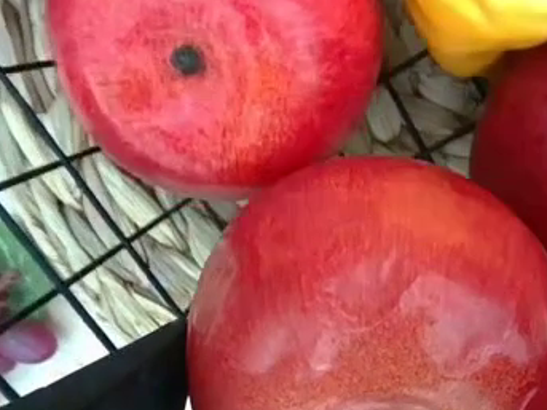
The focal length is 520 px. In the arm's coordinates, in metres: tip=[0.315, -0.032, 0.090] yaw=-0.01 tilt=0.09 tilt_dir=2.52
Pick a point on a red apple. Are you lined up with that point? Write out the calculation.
Red apple: at (377, 345)
Spot straight below the gripper: (384, 340)
Error right in the image ≈ -0.001 m
Error up in the image ≈ 0.014 m
Image right, in the arm's axes = (cos(yaw), sin(yaw)) = (cos(-0.01), sin(-0.01)) = (1.000, -0.010)
Image up, in the arm's axes = (-sin(yaw), cos(yaw)) = (0.010, 1.000)
Move = error right · image right + error up · image up = -0.001 · (1.000, -0.010) + 0.014 · (0.010, 1.000) = (-0.001, 0.014) m
Target = tip + move = (0.315, -0.032) + (-0.001, 0.014) = (0.314, -0.018) m
Distance to move = √((-0.001)² + 0.014²) = 0.014 m
Lined up (within 0.02 m)? 0.014 < 0.02, so yes
